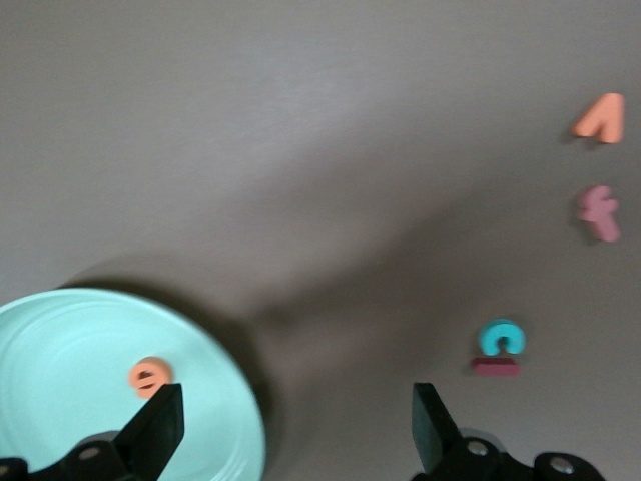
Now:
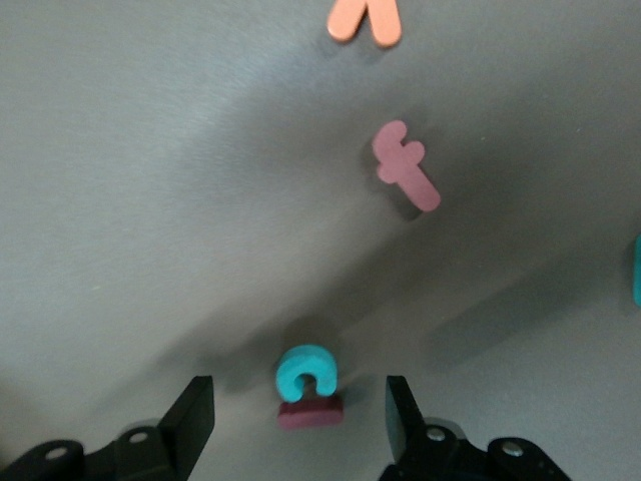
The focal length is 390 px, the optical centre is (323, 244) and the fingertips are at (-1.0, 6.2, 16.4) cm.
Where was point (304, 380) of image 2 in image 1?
[499, 342]
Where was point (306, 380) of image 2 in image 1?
[500, 342]
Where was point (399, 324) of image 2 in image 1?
[566, 312]
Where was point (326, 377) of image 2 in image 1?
[516, 341]
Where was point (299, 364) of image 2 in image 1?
[499, 330]
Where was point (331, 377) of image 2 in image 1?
[519, 341]
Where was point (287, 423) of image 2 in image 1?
[482, 370]
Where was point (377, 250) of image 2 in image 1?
[564, 261]
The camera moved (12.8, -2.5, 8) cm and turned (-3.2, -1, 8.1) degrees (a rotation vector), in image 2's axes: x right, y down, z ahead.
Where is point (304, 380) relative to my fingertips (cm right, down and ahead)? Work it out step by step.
In image 1: (499, 342)
Lens distortion: small
Without the rotation = (499, 342) rotated by (3.2, 1, -8.1) degrees = (516, 294)
Disparity in x = 516 - 304 = 212 px
Pixels from centre = 516 - 323 = 193 px
Depth = (focal length × move right - pixels from centre × move ahead) / disparity = (390 × 12.8 - 193 × 8) / 212 = (4992 - 1544) / 212 = 3448 / 212 = 16.3 cm
Right of the camera = (x - centre x) × depth / focal length = (304 - 323) × 16.3 / 390 = -0.8 cm
Down from the camera = (y - centre y) × depth / focal length = (380 - 244) × 16.3 / 390 = 5.7 cm
From the fingertips = (right, down, depth) - fingertips = (-0.8, 5.7, 16.3) - (-1.0, 6.2, 16.4) = (0.2, -0.5, -0.1) cm
Would the fingertips close on that exact spot? yes
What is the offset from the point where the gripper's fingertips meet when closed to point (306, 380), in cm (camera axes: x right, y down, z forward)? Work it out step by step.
In image 1: (500, 342)
Lens distortion: small
Without the rotation = (500, 342) rotated by (3.2, 1, -8.1) degrees = (517, 294)
Disparity in x = 517 - 306 = 211 px
Pixels from centre = 517 - 323 = 194 px
Depth = (focal length × move right - pixels from centre × move ahead) / disparity = (390 × 12.8 - 194 × 8) / 211 = (4992 - 1552) / 211 = 3440 / 211 = 16.3 cm
Right of the camera = (x - centre x) × depth / focal length = (306 - 323) × 16.3 / 390 = -0.7 cm
Down from the camera = (y - centre y) × depth / focal length = (380 - 244) × 16.3 / 390 = 5.7 cm
From the fingertips = (right, down, depth) - fingertips = (-0.7, 5.7, 16.3) - (-1.0, 6.2, 16.4) = (0.3, -0.5, -0.1) cm
Would the fingertips close on that exact spot? yes
